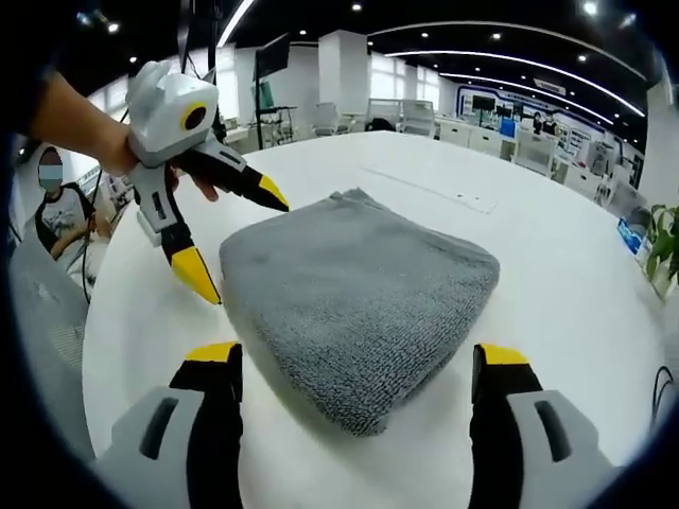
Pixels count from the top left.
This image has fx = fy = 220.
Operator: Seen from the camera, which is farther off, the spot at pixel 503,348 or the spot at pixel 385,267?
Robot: The spot at pixel 385,267.
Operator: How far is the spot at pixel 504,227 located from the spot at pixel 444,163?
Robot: Approx. 320 millimeters.
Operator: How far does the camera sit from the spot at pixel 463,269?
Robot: Approx. 138 millimeters.
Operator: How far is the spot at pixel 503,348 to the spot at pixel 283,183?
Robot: Approx. 413 millimeters.
